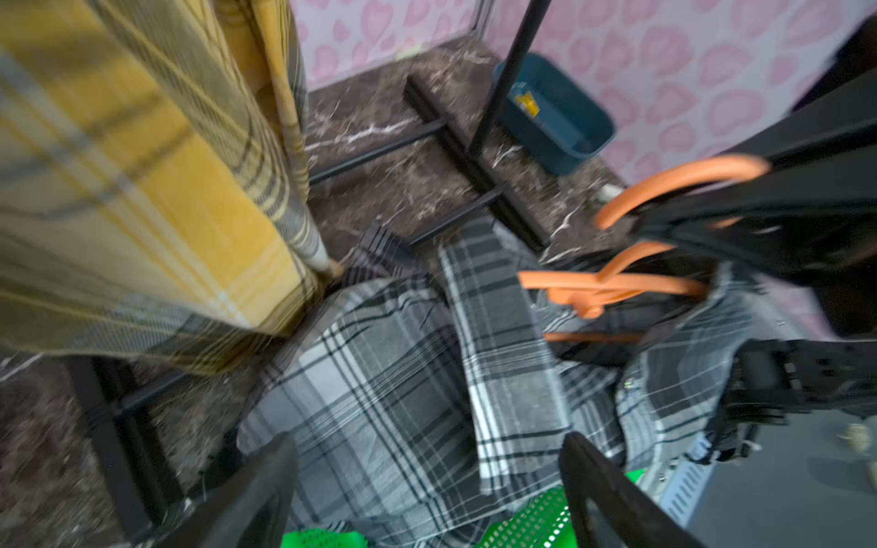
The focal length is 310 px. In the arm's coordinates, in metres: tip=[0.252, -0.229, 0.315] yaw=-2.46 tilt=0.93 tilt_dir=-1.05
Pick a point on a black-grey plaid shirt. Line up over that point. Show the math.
Black-grey plaid shirt: pixel (427, 400)
Going straight down, the gripper lands at: (395, 437)
Error right in the picture ≈ 0.018 m
Error up in the picture ≈ 0.019 m
Picture right, in the arm's axes = (cos(yaw), sin(yaw)) = (cos(-2.46), sin(-2.46)) = (-0.777, -0.630)
Picture up, in the arm's axes = (-sin(yaw), cos(yaw)) = (0.630, -0.777)
Move = error right * picture right + error up * picture up = 0.018 * (-0.777, -0.630) + 0.019 * (0.630, -0.777) = (-0.002, -0.026) m
New position = tip + move = (0.252, -0.229) + (-0.002, -0.026) = (0.250, -0.255) m
Length of the move = sqrt((-0.002)^2 + (-0.026)^2) = 0.026 m
Lined up before moving (within 0.02 m)? 0.026 >= 0.02, so no
